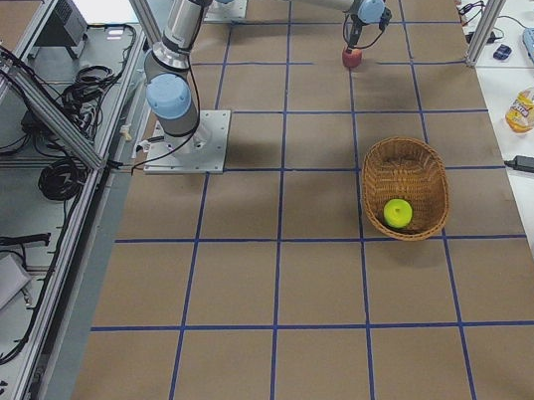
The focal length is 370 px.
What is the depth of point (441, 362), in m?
0.902
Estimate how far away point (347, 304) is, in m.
0.972
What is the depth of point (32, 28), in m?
1.508
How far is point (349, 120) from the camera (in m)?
1.279
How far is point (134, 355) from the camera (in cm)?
91.4
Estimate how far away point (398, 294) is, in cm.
98.2
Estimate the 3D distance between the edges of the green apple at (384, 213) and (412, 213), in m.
0.076
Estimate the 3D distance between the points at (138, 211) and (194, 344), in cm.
43.9
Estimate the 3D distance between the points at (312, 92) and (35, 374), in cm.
162.1
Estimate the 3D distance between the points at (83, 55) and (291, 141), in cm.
199.9
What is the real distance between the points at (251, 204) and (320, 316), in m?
0.391
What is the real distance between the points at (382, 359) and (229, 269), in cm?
46.7
